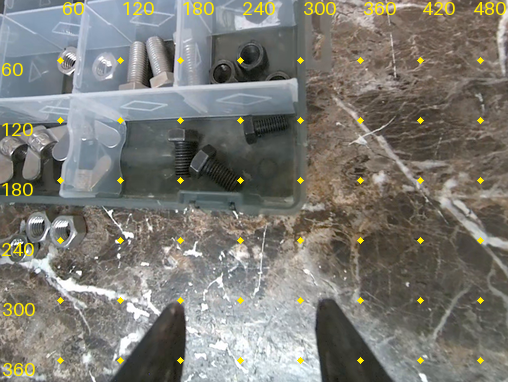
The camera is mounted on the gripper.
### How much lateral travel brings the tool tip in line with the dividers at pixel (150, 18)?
left by 7.1 cm

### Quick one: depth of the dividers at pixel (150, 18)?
20.5 cm

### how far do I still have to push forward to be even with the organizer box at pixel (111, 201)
8.6 cm

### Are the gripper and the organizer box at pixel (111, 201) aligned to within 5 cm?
no

